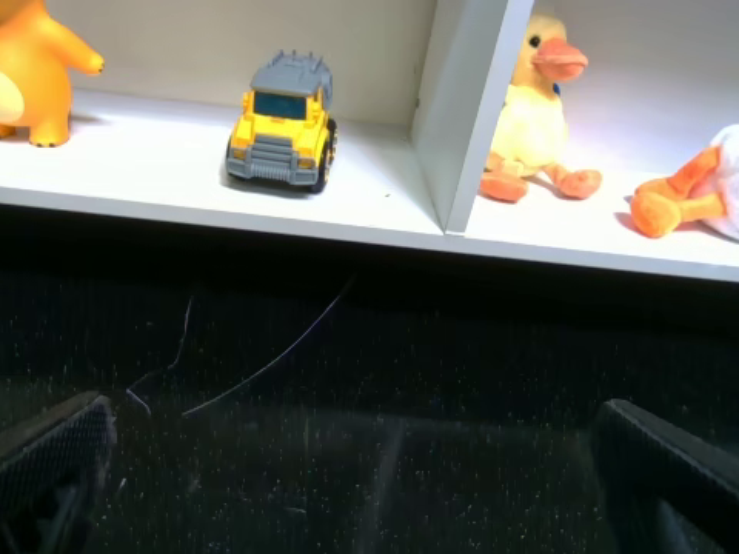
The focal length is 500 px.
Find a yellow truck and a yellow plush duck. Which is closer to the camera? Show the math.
Yellow truck: at (282, 139), depth ≈ 29.1 cm
Yellow plush duck: at (533, 130), depth ≈ 34.4 cm
Compare the depths: 29.1 < 34.4
Answer: yellow truck
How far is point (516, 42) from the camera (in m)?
0.25
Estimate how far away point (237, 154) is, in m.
0.30
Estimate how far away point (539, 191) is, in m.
0.37
